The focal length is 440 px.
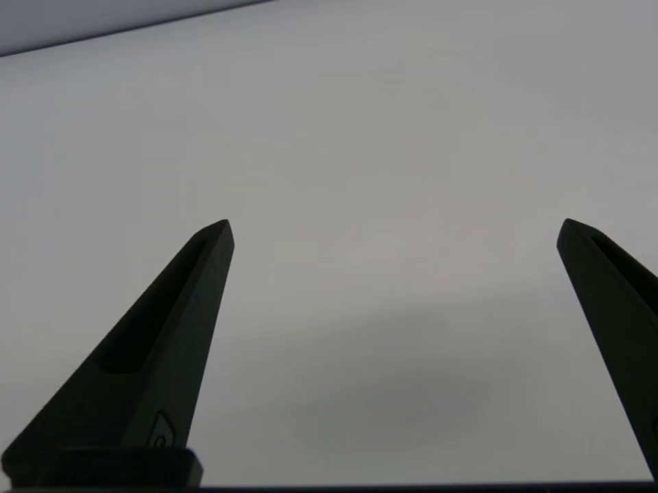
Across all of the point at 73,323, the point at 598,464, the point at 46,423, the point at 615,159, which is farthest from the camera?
the point at 73,323

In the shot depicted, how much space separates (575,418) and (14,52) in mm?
446

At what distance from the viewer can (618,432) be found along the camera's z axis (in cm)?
24.0

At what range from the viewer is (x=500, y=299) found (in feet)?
0.854

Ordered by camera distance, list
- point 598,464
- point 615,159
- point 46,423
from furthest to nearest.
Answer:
point 615,159, point 598,464, point 46,423

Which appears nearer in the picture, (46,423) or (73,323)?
(46,423)

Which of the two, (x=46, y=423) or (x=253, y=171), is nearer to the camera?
(x=46, y=423)

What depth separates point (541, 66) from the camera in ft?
0.905

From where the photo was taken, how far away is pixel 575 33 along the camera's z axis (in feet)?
0.905

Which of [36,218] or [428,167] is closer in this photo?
[428,167]

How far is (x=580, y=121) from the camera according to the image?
0.877ft

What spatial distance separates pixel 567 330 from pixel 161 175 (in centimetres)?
27.7

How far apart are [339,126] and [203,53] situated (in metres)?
0.109

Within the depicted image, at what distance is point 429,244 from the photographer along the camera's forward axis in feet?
0.891

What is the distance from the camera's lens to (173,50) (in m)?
0.316

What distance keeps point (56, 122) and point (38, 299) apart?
4.78 inches

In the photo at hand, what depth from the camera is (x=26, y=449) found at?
6.5cm

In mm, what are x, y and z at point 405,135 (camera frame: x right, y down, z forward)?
(50, -72, 283)

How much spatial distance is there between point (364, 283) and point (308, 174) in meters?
0.080

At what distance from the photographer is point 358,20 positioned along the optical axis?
299 millimetres

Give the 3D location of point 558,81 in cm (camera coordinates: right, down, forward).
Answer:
(14.8, -10.7, 27.3)

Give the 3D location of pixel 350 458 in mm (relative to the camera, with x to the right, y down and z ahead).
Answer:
(13, 127, 261)

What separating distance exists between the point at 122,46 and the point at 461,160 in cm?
24.8
